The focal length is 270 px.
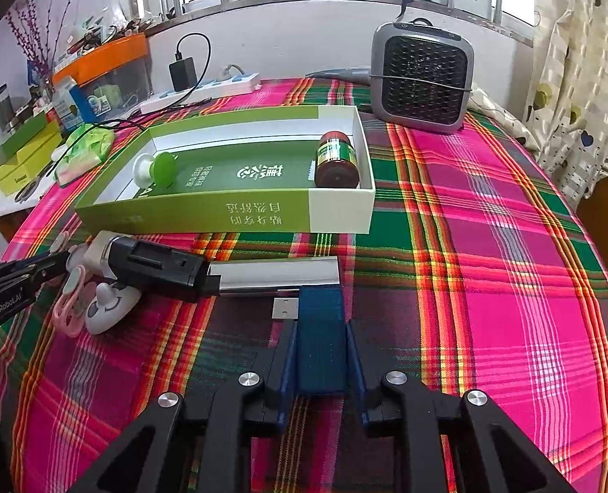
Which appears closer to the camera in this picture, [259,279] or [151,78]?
[259,279]

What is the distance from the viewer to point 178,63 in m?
0.383

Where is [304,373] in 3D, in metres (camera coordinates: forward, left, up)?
(0.098, 0.000, -0.051)

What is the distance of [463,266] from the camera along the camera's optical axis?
0.145m

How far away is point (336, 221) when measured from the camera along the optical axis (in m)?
0.160

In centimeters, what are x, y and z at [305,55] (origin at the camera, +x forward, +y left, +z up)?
(53.7, 0.3, 47.5)

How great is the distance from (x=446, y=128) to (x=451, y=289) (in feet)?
0.733

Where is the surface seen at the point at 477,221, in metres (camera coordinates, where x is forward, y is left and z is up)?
(0.171, -0.130, 0.021)

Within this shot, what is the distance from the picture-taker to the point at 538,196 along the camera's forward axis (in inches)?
7.68

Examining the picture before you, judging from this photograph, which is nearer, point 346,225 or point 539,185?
point 346,225

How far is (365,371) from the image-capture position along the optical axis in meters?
0.075

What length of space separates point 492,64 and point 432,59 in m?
0.495

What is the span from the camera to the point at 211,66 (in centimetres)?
57.0

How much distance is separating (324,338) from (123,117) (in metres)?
0.701

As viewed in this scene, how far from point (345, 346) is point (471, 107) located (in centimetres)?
47.2

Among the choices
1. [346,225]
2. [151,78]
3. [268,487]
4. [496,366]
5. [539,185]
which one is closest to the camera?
[268,487]

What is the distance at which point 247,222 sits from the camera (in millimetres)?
167

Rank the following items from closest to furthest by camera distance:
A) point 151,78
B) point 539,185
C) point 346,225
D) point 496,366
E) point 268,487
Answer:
point 268,487 < point 496,366 < point 346,225 < point 539,185 < point 151,78

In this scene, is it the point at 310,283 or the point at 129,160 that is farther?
the point at 129,160

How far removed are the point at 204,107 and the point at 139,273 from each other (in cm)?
36.9

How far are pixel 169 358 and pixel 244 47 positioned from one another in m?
0.708

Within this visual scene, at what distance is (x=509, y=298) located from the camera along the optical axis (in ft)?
0.413

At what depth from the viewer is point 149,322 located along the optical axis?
13.4 centimetres
